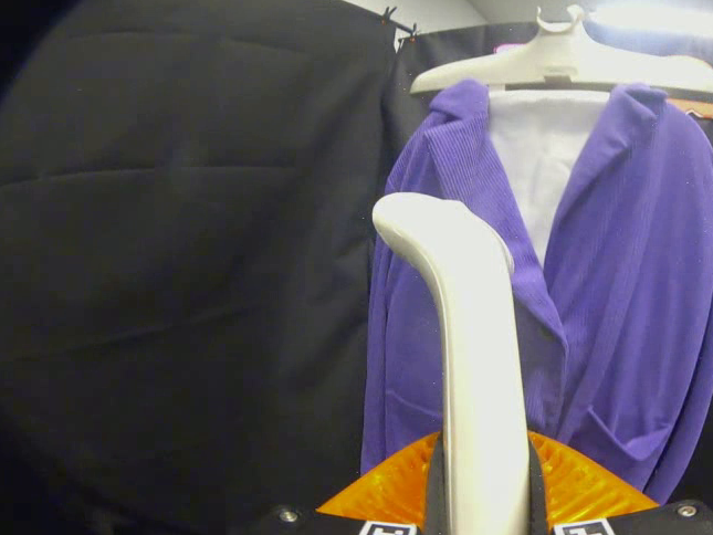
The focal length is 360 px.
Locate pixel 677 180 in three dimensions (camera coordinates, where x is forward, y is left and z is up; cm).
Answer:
(21.0, -26.2, 9.3)

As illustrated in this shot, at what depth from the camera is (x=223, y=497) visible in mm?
780

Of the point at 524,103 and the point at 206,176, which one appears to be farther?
the point at 206,176

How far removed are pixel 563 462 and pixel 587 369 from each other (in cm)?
20.3

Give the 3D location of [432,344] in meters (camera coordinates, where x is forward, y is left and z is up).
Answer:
(0.365, -0.077, -0.092)

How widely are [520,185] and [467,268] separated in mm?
237

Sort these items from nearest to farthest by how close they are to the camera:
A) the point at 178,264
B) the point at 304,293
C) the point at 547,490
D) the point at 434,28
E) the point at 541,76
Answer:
the point at 547,490
the point at 541,76
the point at 178,264
the point at 304,293
the point at 434,28

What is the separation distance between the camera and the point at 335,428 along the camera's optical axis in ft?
3.21

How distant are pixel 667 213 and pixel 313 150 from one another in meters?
0.89

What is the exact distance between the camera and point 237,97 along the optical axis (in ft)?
2.59

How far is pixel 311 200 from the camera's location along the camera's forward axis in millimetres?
968

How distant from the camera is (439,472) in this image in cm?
9.7

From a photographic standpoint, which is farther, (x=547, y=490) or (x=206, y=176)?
(x=206, y=176)

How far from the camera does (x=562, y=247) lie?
27.5 cm

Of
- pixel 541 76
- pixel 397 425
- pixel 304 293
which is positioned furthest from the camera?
pixel 304 293

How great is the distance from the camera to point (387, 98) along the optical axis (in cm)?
107.2

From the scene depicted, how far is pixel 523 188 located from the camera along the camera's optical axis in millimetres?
317

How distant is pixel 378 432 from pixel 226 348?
524 mm

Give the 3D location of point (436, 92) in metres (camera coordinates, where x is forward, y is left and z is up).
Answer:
(0.408, -0.082, 0.258)

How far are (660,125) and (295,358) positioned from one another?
0.94 m

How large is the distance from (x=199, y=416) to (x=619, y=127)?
1.00 metres

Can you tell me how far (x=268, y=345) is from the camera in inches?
35.31

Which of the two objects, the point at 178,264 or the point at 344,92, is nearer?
the point at 178,264
